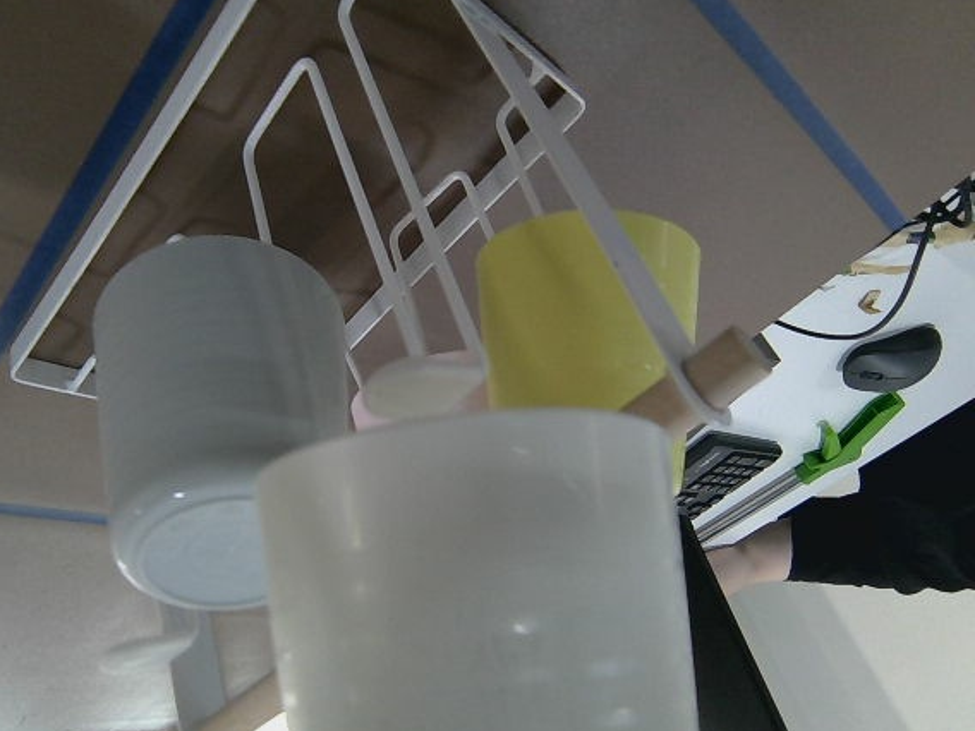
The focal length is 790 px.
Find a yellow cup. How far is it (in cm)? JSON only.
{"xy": [569, 342], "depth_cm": 23.4}
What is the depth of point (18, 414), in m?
0.369
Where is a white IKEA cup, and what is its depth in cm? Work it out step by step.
Position in the image: (217, 330)
Endpoints: (212, 238), (236, 608)
Size in pixels = sqrt((236 - 212)^2 + (608 - 238)^2) = 371 px
True size: about 10.0 cm
Distance from the camera = focal length * true size / size in pixels = 790 * 10.0 / 371 = 21.3 cm
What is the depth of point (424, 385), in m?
0.164
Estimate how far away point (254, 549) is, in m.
0.195
